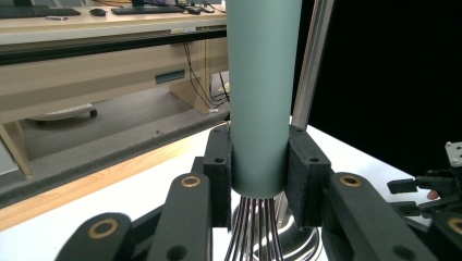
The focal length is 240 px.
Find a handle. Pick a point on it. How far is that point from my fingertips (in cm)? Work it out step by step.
Where the fingertips would meet: at (252, 144), depth ~ 11.2 cm
Handle: at (262, 91), depth ~ 7.8 cm
Ahead = object depth - fingertip depth = 7.8 - 11.2 = -3.4 cm
Right of the fingertips ~ 0.0 cm
Down from the fingertips ~ -1.9 cm
Straight-line distance = sqrt(ahead**2 + right**2 + down**2) = sqrt((-3.4)**2 + 0.0**2 + (-1.9)**2) = 3.9 cm
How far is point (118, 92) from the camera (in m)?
1.414
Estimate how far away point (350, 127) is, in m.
1.238
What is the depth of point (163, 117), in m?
1.860
